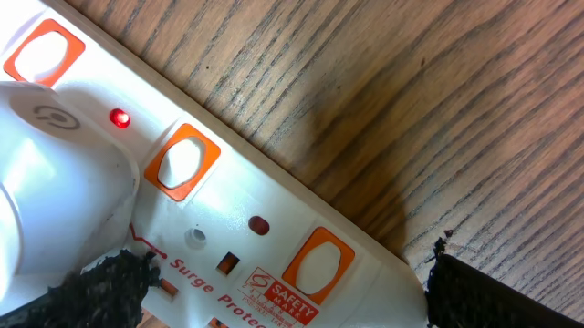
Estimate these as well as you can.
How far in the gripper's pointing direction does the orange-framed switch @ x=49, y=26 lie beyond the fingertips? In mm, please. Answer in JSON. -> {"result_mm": 30}
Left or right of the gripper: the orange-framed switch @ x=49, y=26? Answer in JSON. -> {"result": "left"}
